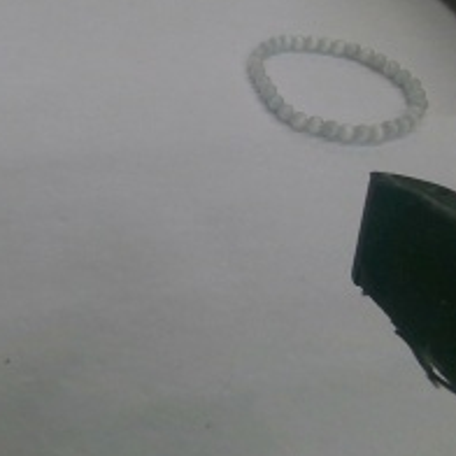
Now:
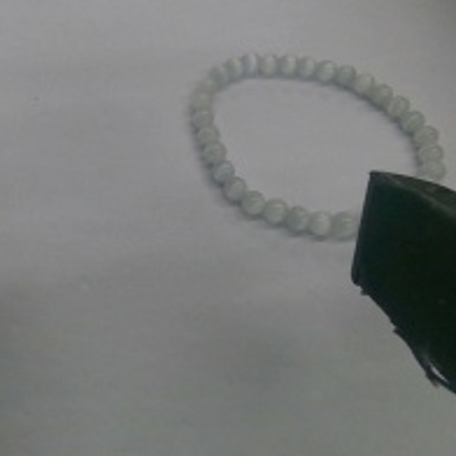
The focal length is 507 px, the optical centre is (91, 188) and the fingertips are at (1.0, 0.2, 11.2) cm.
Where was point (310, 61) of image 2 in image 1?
[328, 40]
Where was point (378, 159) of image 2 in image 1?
[380, 99]
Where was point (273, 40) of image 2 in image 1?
[301, 27]
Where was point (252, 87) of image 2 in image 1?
[287, 58]
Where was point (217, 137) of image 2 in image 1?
[269, 82]
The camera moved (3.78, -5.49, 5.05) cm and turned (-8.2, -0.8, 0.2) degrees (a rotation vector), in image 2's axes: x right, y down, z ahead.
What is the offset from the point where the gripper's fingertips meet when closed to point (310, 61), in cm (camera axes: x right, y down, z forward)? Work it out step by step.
Same point in image 1: (328, 40)
Lens distortion: small
Corrected for the turn = (328, 40) rotated by (8.2, 0.8, -0.2) degrees = (349, -45)
Shift in y = -45 - 61 = -106 px
Pixels from centre = -45 - 188 = -233 px
Depth = (focal length · move down - pixels from centre · move ahead) / shift = (507 · (-5.49) - (-233) · 5.05) / (-106) = (-2783.43 - (-1176.65)) / (-106) = -1606.78 / (-106) = 15.2 cm
Right of the camera = (x - centre x) · depth / focal length = (310 - 91) · 15.2 / 507 = 6.6 cm
Down from the camera = (y - centre y) · depth / focal length = (61 - 188) · 15.2 / 507 = -3.8 cm
Offset = (right, down, depth) - fingertips = (6.6, -3.8, 15.2) - (1.0, 0.2, 11.2) = (5.6, -4.0, 4.0) cm
Would the fingertips close on that exact spot? no
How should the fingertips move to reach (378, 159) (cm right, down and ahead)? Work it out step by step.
Same point in image 1: (380, 99)
Lens distortion: small
Corrected for the turn = (380, 99) rotated by (8.2, 0.8, -0.2) degrees = (400, 20)
Shift in y = 20 - 159 = -139 px
Pixels from centre = 20 - 188 = -168 px
Depth = (focal length · move down - pixels from centre · move ahead) / shift = (507 · (-5.49) - (-168) · 5.05) / (-139) = (-2783.43 - (-848.4)) / (-139) = -1935.03 / (-139) = 13.9 cm
Right of the camera = (x - centre x) · depth / focal length = (378 - 91) · 13.9 / 507 = 7.9 cm
Down from the camera = (y - centre y) · depth / focal length = (159 - 188) · 13.9 / 507 = -0.8 cm
Offset = (right, down, depth) - fingertips = (7.9, -0.8, 13.9) - (1.0, 0.2, 11.2) = (6.9, -1.0, 2.7) cm
Would the fingertips close on that exact spot? no
